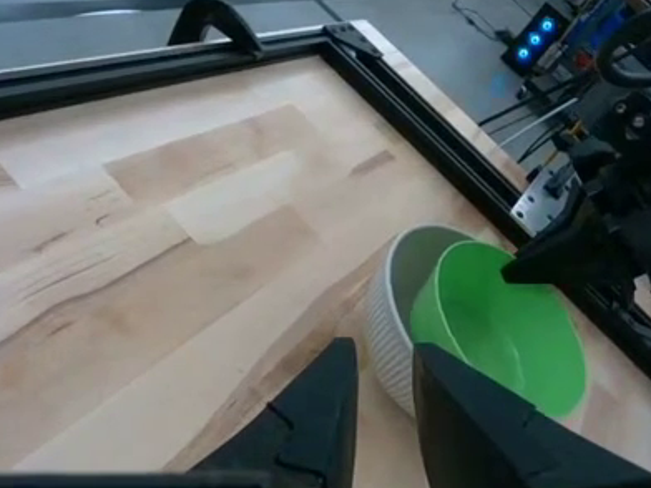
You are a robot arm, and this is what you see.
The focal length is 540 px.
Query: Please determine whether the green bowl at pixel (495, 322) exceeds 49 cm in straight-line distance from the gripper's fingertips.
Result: No.
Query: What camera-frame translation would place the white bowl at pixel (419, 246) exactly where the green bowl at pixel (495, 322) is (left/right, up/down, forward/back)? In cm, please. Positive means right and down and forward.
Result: 6, 5, 2
